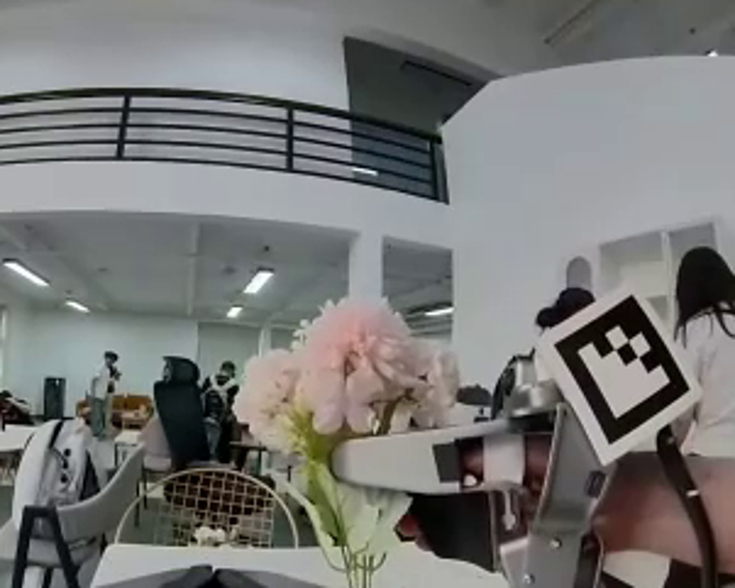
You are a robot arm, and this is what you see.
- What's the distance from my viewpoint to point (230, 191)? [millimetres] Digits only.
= 2961
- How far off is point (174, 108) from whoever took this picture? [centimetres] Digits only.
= 306.3
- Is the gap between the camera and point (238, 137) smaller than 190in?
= yep
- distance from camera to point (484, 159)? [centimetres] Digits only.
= 348.5
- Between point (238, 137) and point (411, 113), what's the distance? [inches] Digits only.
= 110.7
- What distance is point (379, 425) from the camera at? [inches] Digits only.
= 8.6
